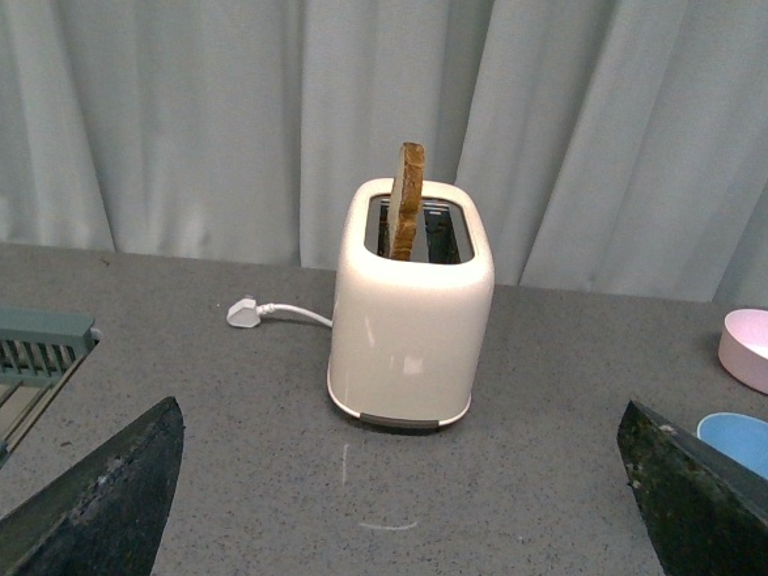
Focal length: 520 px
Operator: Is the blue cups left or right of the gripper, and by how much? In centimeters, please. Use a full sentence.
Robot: The sideways correction needed to align the end effector with the blue cups is 29.4 cm to the right.
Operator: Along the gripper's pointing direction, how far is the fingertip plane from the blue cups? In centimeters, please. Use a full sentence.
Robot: The axial distance from the jaws to the blue cups is 22.2 cm.
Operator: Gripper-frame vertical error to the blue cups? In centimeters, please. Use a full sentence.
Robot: In tool coordinates, the vertical delta from the gripper's pointing axis to the blue cups is 20.8 cm down.
